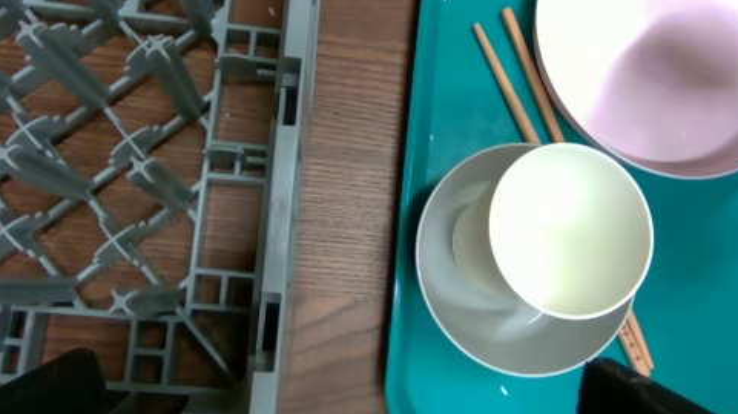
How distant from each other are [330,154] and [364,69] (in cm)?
5.9

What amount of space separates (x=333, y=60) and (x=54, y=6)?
163 millimetres

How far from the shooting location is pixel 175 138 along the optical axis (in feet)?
0.945

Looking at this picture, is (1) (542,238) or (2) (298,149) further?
(1) (542,238)

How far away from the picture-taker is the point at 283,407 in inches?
10.87

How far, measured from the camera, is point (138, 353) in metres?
0.267

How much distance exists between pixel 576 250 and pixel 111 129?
25.7cm

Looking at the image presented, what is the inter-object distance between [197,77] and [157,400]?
18.6cm

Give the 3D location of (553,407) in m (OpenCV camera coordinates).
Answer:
(0.108, 0.118, 0.299)

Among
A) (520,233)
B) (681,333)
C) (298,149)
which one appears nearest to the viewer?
(298,149)

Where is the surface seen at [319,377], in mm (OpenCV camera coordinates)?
(-28, 97, 281)

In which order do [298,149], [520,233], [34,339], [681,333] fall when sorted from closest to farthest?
[298,149] < [520,233] < [34,339] < [681,333]

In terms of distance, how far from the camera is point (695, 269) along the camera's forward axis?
328 millimetres

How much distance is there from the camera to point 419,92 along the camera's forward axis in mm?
303

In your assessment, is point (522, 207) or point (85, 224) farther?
point (85, 224)

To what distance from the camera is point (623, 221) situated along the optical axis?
0.740ft

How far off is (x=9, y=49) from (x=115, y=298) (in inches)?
6.34

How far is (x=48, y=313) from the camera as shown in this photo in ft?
0.860

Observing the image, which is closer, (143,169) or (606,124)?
(143,169)

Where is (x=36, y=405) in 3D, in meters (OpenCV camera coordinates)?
(-0.050, 0.030, 0.073)

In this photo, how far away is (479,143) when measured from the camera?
12.46 inches

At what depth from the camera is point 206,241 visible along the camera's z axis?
283 millimetres
